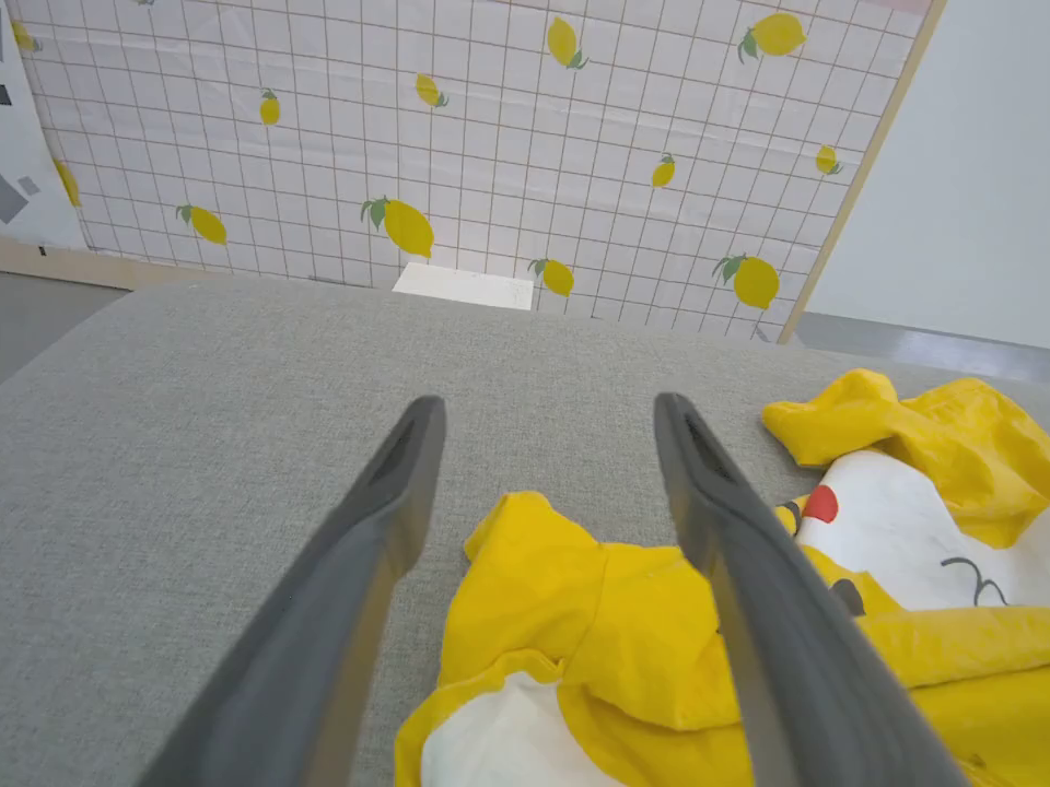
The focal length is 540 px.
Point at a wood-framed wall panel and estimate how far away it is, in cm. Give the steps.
Pixel: (486, 131)
Edge pixels: (70, 171), (867, 171)
Span in the image = 867 − 70 = 797 px
Actual span ≈ 125.5 cm
Distance = focal length × actual span ÷ span in the image = 540 × 125.5 ÷ 797 = 85.0 cm
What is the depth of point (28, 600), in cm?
19.6
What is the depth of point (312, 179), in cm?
83.8
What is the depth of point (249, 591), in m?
0.209
